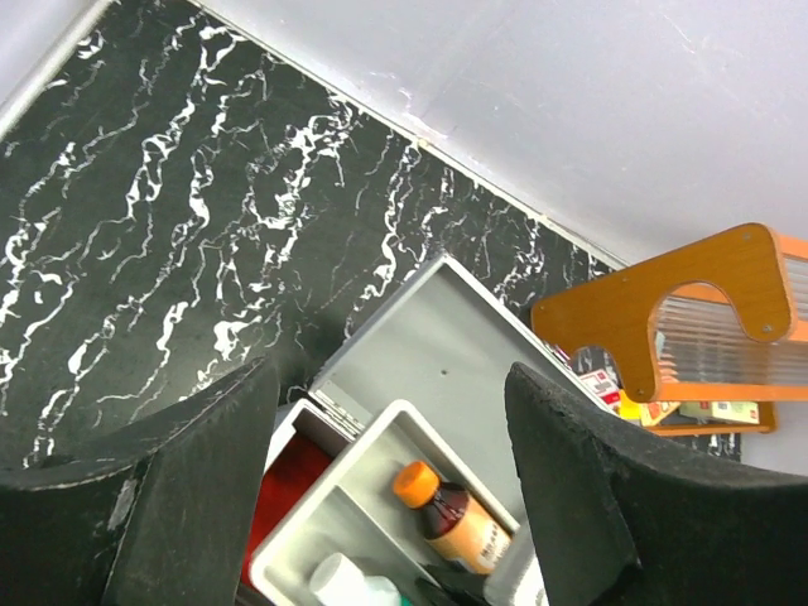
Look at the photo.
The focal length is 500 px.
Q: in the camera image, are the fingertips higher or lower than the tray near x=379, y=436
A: higher
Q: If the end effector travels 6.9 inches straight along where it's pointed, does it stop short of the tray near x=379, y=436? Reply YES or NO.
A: NO
